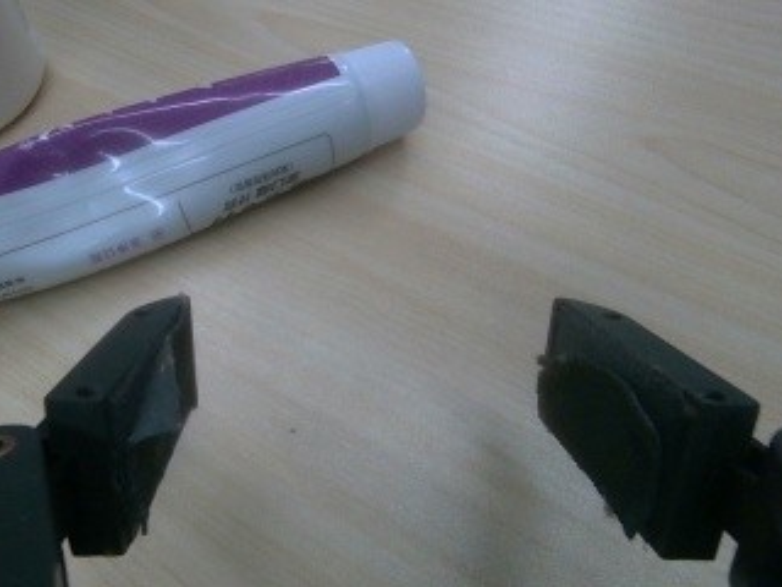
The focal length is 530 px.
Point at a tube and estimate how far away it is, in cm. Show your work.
Position in the image: (106, 209)
Endpoints: (82, 124), (130, 258)
Span in pixels = √((130 − 82)² + (258 − 124)²) = 142 px
True span ≈ 3.5 cm
Depth = focal length × true span / span in pixels = 530 × 3.5 / 142 = 13.1 cm
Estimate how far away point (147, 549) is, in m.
0.112
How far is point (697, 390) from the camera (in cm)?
6.2
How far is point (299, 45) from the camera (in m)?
0.199
